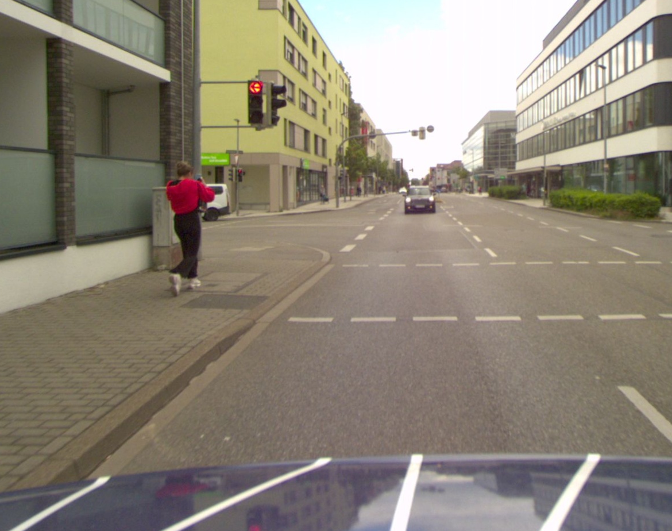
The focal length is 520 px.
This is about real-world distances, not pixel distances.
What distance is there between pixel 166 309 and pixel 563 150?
1725 inches

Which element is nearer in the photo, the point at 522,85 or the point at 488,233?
the point at 488,233

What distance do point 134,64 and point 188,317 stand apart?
4.54 meters

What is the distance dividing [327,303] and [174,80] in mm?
5382

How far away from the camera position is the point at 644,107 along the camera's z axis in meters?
27.0

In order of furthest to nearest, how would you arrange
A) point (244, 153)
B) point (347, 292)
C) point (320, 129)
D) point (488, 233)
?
point (320, 129) → point (244, 153) → point (488, 233) → point (347, 292)

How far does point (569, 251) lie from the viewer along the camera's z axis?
1275 centimetres

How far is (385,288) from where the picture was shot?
8505 millimetres

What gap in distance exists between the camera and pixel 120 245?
28.2 ft

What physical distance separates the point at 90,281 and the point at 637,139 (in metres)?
29.9

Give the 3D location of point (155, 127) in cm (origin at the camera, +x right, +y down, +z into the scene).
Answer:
(-339, -272, 1056)

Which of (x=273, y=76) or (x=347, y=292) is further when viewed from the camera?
(x=273, y=76)

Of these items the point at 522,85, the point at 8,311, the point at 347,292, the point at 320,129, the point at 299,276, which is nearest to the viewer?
the point at 8,311

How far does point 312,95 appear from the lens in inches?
1750

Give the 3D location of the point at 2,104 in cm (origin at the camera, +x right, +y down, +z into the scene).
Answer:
(-414, -208, 718)

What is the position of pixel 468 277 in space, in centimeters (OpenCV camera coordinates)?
(253, 23, 963)

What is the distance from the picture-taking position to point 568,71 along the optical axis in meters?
41.2

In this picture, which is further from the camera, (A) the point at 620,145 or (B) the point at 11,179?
(A) the point at 620,145

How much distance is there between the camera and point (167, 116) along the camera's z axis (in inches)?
385

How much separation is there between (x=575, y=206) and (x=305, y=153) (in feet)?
72.9

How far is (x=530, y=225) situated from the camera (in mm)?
21292

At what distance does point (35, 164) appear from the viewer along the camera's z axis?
6936 millimetres

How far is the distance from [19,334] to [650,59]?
31.2m
